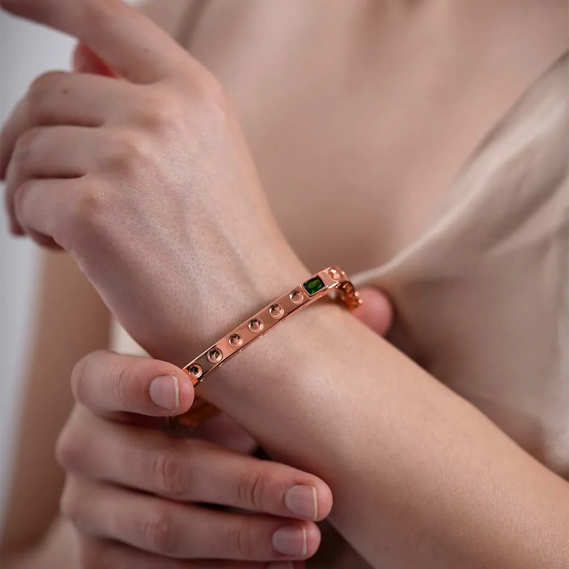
Q: Which is farther away in this picture, the bangle located at column 260, row 328 or point column 252, row 27?
A: point column 252, row 27
Q: what's the real distance point column 403, row 128 to the bangle located at column 260, row 328
In inches, please. A rough figure will do.
A: 4 in
Q: What's the distance between point column 252, row 27 and point column 40, row 198 (inches)? A rough figure will do.
A: 5 in
Q: Which is the closer of the two, point column 534, row 76 or point column 40, row 198?
A: point column 40, row 198
Q: What depth would a depth sensor at the camera report for point column 403, row 128 (inches)? A rough figure will do.
A: 12 in
